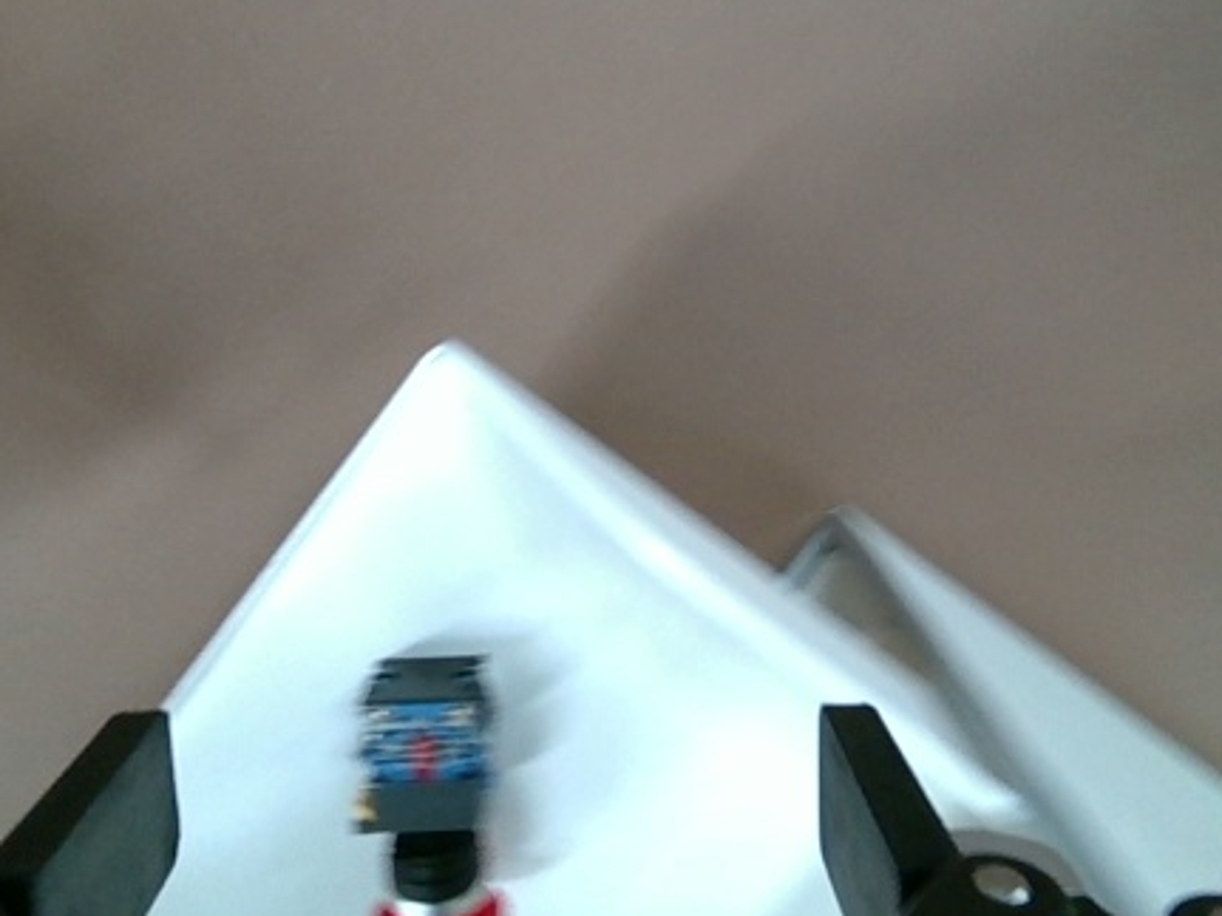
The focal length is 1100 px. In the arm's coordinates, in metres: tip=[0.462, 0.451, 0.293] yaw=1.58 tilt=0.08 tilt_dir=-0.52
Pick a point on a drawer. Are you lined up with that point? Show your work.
Drawer: pixel (616, 591)
Where the gripper would land: (546, 444)
Error right in the image ≈ 0.020 m
Error up in the image ≈ -0.050 m
Image right, in the arm's axes = (cos(yaw), sin(yaw)) = (cos(1.58), sin(1.58)) = (-0.009, 1.000)
Image up, in the arm's axes = (-sin(yaw), cos(yaw)) = (-1.000, -0.009)
Move = error right · image right + error up · image up = 0.020 · (-0.009, 1.000) + (-0.050) · (-1.000, -0.009) = (0.050, 0.020) m
Target = tip + move = (0.462, 0.451) + (0.050, 0.020) = (0.512, 0.471) m
Distance to move = √(0.050² + 0.020²) = 0.054 m
Lined up (within 0.02 m)? 0.054 ≥ 0.02, so no
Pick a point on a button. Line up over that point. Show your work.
Button: pixel (423, 778)
Where the gripper would land: (546, 444)
Error right in the image ≈ -0.035 m
Error up in the image ≈ -0.092 m
Image right, in the arm's axes = (cos(yaw), sin(yaw)) = (cos(1.58), sin(1.58)) = (-0.009, 1.000)
Image up, in the arm's axes = (-sin(yaw), cos(yaw)) = (-1.000, -0.009)
Move = error right · image right + error up · image up = -0.035 · (-0.009, 1.000) + (-0.092) · (-1.000, -0.009) = (0.092, -0.034) m
Target = tip + move = (0.462, 0.451) + (0.092, -0.034) = (0.554, 0.417) m
Distance to move = √(0.092² + (-0.034)²) = 0.098 m
Lined up already (within 0.02 m)? 0.098 ≥ 0.02, so no
